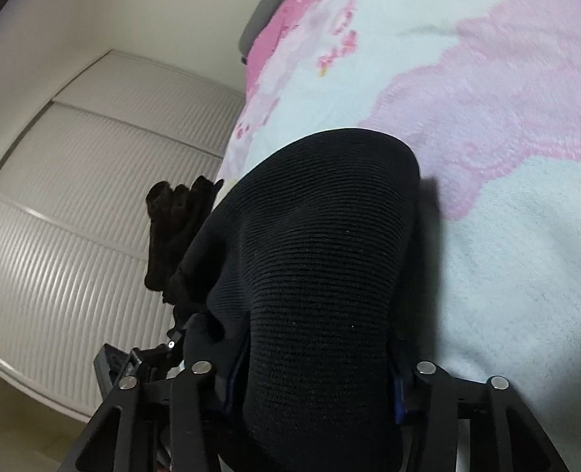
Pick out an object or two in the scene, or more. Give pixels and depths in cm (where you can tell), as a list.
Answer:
- pants (326,261): 8.4 cm
- bedspread (542,252)

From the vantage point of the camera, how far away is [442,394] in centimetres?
5.6

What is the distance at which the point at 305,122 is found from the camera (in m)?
0.301

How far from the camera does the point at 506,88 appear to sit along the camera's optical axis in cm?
8.1

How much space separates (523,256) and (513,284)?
0.011 metres

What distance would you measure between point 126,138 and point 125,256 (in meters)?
0.894

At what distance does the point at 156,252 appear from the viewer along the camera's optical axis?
1.815 ft

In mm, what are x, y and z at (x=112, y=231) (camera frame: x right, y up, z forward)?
(-1002, 37, 1226)

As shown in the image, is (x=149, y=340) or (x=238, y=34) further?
(x=238, y=34)

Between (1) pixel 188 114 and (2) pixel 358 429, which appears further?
(1) pixel 188 114

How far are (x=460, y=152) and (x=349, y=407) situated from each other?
0.122 meters

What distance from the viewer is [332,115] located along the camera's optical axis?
0.246m

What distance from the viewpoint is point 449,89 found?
0.385 feet

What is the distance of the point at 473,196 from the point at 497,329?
0.058 m

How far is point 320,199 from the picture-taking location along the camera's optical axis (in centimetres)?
9.8

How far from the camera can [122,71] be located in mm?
1681

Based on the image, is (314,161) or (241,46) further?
(241,46)

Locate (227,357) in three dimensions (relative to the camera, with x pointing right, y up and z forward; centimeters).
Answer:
(-2.2, -4.1, 8.2)
